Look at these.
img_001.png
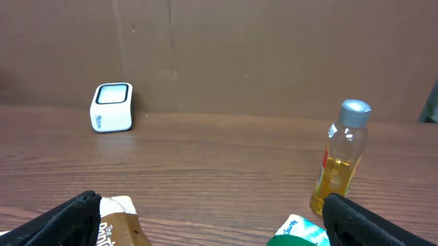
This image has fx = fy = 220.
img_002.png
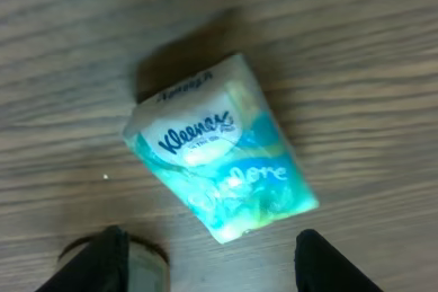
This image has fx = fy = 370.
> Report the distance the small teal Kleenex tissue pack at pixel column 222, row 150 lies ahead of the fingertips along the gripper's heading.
0.046 m
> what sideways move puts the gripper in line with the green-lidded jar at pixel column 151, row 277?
0.037 m left
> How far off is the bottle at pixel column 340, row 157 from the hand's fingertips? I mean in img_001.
0.238 m
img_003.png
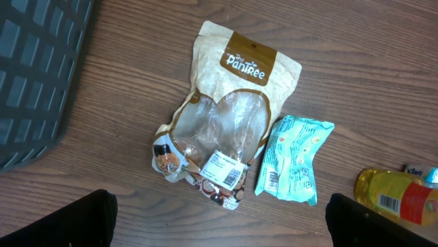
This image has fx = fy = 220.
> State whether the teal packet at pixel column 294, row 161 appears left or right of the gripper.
right
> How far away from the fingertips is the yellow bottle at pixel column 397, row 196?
0.282 m
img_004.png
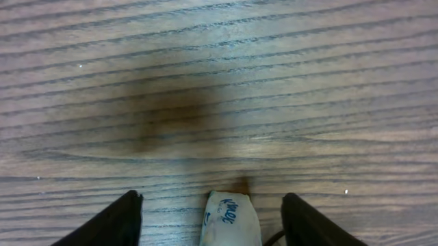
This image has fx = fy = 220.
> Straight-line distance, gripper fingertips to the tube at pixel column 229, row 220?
0.012 m
